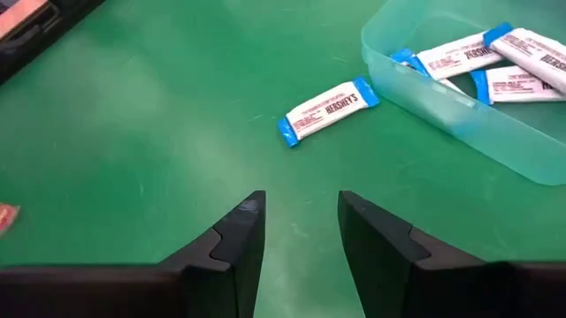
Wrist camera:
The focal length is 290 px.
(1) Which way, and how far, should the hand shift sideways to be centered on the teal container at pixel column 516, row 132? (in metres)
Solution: 0.136 right
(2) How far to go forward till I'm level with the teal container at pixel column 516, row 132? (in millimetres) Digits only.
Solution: 78
